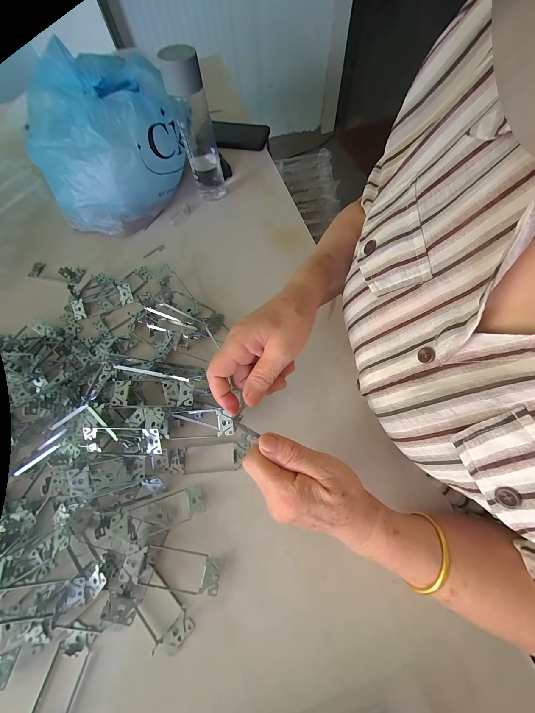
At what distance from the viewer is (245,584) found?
289 mm

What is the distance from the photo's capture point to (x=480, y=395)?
0.563 ft

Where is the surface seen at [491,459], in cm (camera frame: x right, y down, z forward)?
(15.0, 6.9, 17.3)

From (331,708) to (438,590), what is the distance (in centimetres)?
16.3

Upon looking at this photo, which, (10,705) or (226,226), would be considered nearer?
(10,705)

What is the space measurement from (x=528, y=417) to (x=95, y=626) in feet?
1.468

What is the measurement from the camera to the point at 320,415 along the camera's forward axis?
359 millimetres

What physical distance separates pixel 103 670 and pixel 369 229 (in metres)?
0.523

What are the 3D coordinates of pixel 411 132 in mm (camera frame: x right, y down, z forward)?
(137, -213, 247)

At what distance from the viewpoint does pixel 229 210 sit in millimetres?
526

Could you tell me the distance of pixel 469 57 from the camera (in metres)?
0.191

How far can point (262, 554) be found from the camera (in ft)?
0.990

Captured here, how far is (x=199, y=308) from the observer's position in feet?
1.394

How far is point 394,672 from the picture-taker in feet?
0.836

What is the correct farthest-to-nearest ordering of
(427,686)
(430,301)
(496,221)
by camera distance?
(427,686) > (430,301) > (496,221)

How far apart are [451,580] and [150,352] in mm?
441

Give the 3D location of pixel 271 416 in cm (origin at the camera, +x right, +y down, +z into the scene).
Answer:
(0.6, 8.3, 35.9)

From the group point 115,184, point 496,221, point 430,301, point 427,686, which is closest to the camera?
point 496,221

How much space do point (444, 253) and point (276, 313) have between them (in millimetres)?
140

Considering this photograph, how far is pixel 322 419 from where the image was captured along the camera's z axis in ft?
1.171

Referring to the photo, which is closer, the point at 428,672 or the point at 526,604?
the point at 526,604

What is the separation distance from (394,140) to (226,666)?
56.0 centimetres

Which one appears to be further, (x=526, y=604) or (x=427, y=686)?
(x=427, y=686)
